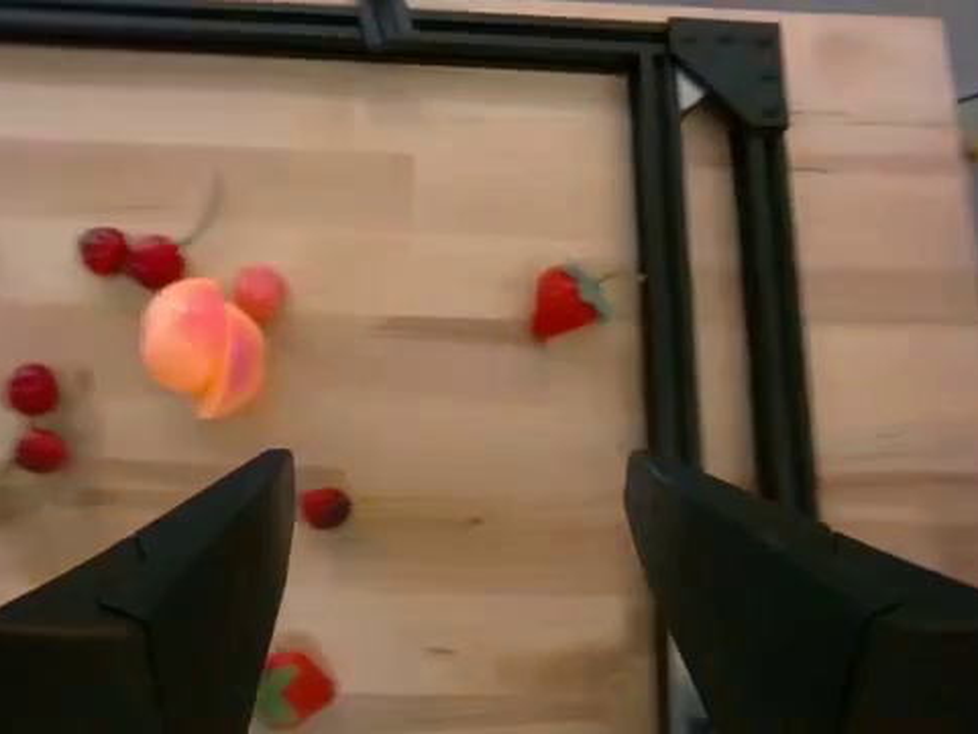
Q: Suppose someone at the camera is told the cherry at (33, 384) is rightward of the pink-orange round fruit at (204, 343). Were they told the truth?
A) yes
B) no
A: B)
Q: Suppose the frame gets spun around a half turn. Would the cherry at (33, 384) then be to the right or left of the pink-orange round fruit at (204, 343)?
A) left
B) right
A: B)
